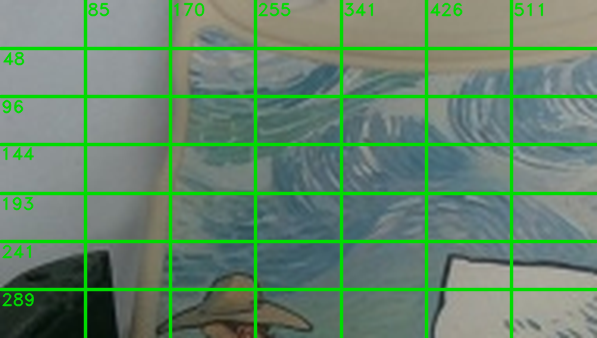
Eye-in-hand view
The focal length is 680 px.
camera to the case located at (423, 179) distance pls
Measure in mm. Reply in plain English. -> The z-distance from the camera to the case located at (423, 179) is 89 millimeters.
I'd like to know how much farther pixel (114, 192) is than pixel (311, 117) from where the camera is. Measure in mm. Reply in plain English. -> Along the optical axis, pixel (114, 192) is offset behind pixel (311, 117) by 25 millimeters.
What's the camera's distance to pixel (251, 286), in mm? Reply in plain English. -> Pixel (251, 286) is at a depth of 86 millimeters.
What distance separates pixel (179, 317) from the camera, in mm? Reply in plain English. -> The depth of pixel (179, 317) is 85 millimeters.
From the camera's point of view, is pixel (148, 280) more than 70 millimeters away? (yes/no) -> Yes
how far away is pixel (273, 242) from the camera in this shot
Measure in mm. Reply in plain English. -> In this image, the depth of pixel (273, 242) is roughly 88 millimeters.
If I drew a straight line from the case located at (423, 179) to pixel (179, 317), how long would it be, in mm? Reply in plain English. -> The distance from the case located at (423, 179) to pixel (179, 317) is 36 millimeters.
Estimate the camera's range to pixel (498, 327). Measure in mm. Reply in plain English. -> The range from the camera to pixel (498, 327) is 80 millimeters.
